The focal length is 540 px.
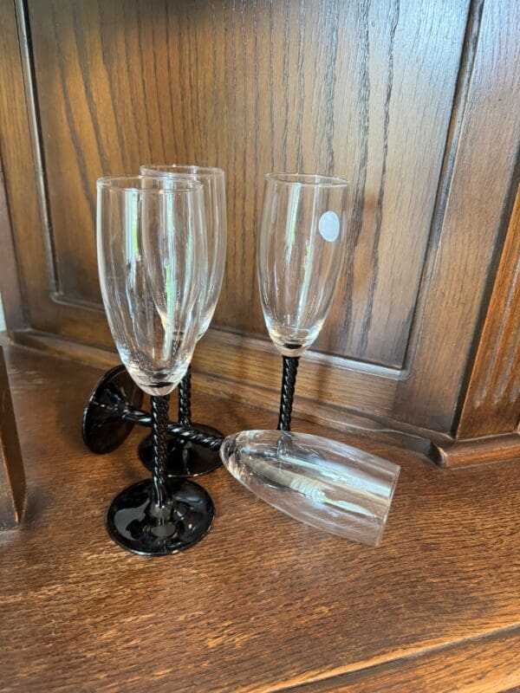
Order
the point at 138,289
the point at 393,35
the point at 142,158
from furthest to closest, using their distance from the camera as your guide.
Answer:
the point at 142,158
the point at 393,35
the point at 138,289

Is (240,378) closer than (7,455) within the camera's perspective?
No

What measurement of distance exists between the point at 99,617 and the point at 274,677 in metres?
0.13

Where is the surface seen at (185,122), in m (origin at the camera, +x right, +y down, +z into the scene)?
(-0.08, -0.23, 0.55)

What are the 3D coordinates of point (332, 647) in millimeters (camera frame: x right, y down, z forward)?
(47, 198, 357)

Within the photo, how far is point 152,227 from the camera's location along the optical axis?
1.14ft

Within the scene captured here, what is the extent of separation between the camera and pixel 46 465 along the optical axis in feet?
1.71

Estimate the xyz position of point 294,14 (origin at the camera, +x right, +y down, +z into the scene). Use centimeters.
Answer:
(3, -29, 47)

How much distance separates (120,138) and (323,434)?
1.27 feet

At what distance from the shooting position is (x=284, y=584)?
0.40 m

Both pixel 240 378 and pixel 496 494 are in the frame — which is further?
pixel 240 378

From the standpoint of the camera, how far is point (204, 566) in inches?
16.4

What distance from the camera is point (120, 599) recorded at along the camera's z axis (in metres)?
0.39

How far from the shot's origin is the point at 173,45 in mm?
526

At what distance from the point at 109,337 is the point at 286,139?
1.10 feet

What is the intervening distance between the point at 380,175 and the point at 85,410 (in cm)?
35

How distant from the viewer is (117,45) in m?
0.55

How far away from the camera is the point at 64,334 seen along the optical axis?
28.5 inches

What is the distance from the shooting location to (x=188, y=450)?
56 centimetres

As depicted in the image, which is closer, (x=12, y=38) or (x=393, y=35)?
(x=393, y=35)

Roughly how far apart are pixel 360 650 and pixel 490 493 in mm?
223

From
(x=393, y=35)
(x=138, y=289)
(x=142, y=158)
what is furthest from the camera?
(x=142, y=158)

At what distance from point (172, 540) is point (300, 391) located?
0.23m
